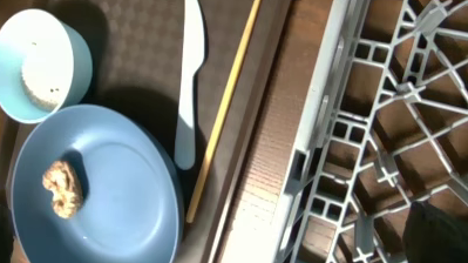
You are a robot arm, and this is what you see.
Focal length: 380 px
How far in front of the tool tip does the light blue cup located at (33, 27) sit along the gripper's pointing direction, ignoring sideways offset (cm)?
35 cm
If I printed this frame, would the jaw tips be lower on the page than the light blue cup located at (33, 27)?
Yes
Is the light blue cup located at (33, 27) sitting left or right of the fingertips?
Left
